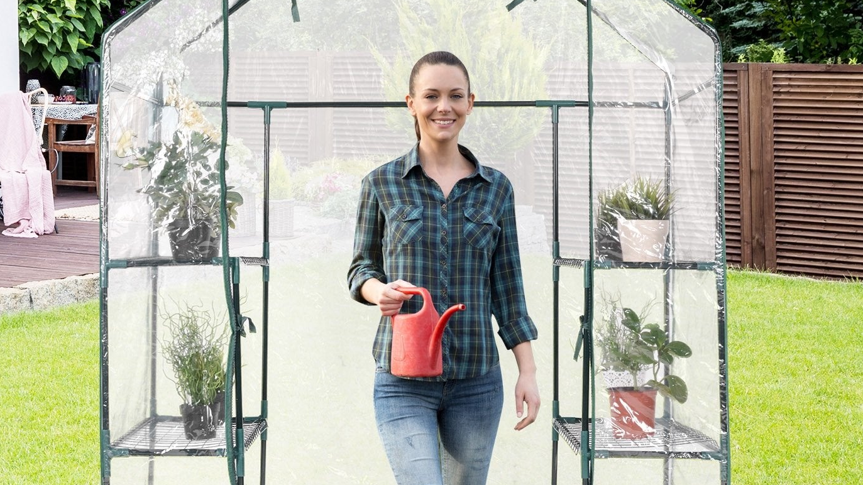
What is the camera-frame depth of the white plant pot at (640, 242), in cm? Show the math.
Edge pixels: (617, 230), (669, 230)
Physical span parallel to the image plane: about 13.1 cm
Span in pixels = 669 - 617 = 52 px
Focal length: about 1320 px
Distance = focal length * physical span / span in pixels = 1320 * 13.1 / 52 = 332.5 cm
